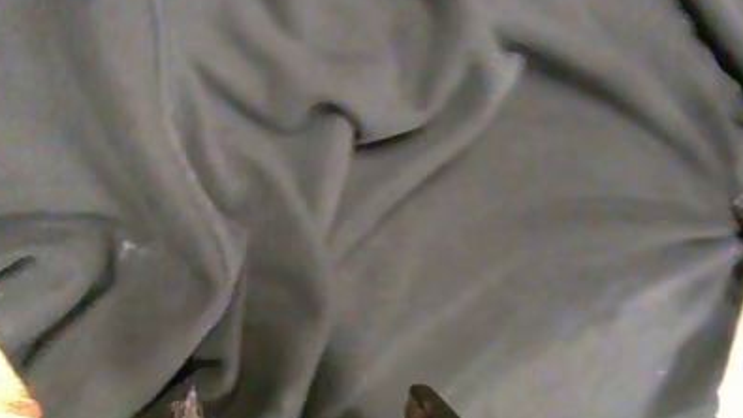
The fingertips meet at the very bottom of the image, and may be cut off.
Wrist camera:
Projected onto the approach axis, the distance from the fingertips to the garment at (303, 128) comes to fourteen centimetres.
